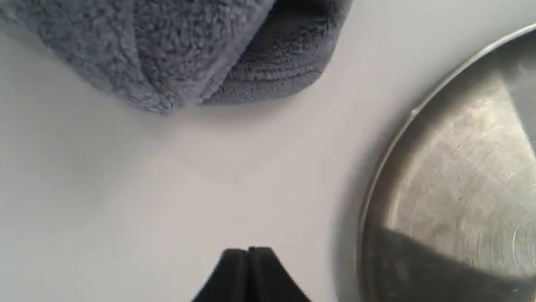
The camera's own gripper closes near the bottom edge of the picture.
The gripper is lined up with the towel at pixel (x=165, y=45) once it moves 26 millimetres left and 61 millimetres up.
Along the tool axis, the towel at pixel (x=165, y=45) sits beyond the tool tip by 49 millimetres.
